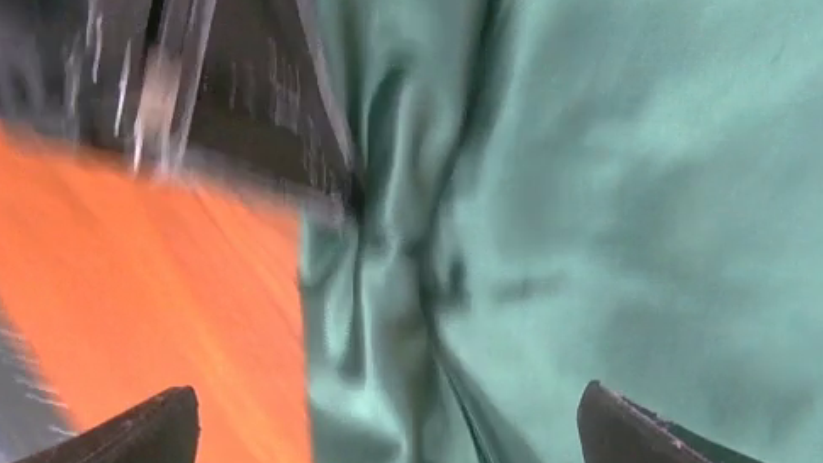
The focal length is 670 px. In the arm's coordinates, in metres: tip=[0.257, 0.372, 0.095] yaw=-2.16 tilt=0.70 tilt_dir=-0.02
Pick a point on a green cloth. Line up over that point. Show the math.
Green cloth: at (633, 114)
Going straight down, the gripper lands at: (487, 308)
Error right in the picture ≈ 0.039 m
Error up in the picture ≈ 0.061 m
Picture right, in the arm's axes = (cos(yaw), sin(yaw)) = (cos(-2.16), sin(-2.16)) = (-0.556, -0.831)
Picture up, in the arm's axes = (-sin(yaw), cos(yaw)) = (0.831, -0.556)
Move = error right * picture right + error up * picture up = 0.039 * (-0.556, -0.831) + 0.061 * (0.831, -0.556) = (0.029, -0.066) m
Goal = tip + move = (0.257, 0.372) + (0.029, -0.066) = (0.286, 0.306) m
Distance to move = sqrt(0.029^2 + (-0.066)^2) = 0.072 m
Lined up to begin with (within 0.02 m)? 0.072 >= 0.02, so no
